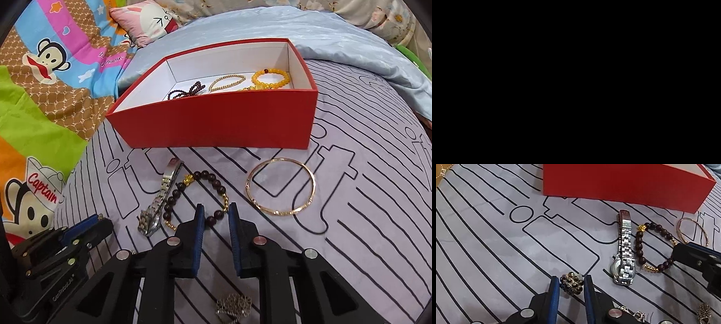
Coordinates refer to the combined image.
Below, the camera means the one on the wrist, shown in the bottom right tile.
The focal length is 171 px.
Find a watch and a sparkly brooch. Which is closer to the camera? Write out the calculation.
Watch: at (625, 250), depth ~ 16.0 cm
Sparkly brooch: at (571, 284), depth ~ 13.0 cm
Comparison: 13.0 < 16.0
Closer to the camera: sparkly brooch
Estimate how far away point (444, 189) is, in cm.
18.7
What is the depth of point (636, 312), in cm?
12.9
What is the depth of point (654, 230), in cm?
18.5
